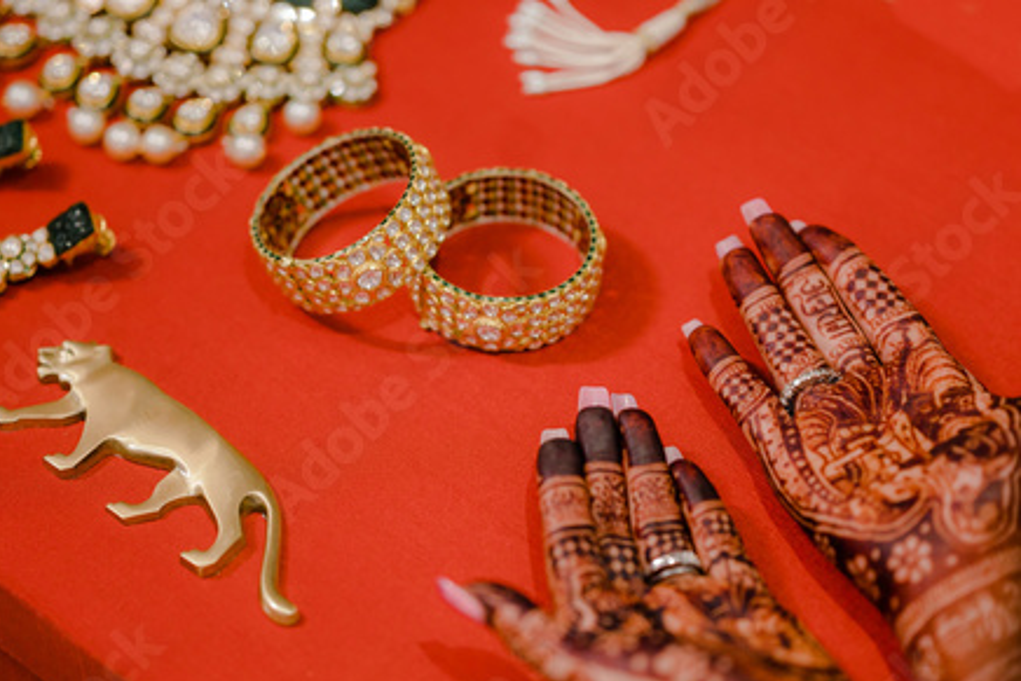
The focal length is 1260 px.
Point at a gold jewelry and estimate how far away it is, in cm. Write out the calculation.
Location: (162, 445)
Edge pixels: (38, 356), (296, 607)
Size in pixels = sqrt((296 - 38)**2 + (607 - 356)**2) = 360 px
Actual size ~ 11.8 cm
Distance from the camera = focal length * actual size / size in pixels = 1260 * 11.8 / 360 = 41.3 cm
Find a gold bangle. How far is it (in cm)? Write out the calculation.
Location: (366, 253)
Edge pixels: (270, 274), (434, 167)
Size in pixels = sqrt((434 - 270)**2 + (274 - 167)**2) = 196 px
Actual size ~ 6.7 cm
Distance from the camera = focal length * actual size / size in pixels = 1260 * 6.7 / 196 = 43.1 cm
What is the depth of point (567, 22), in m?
0.53
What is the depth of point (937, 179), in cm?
46.6
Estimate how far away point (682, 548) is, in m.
0.37
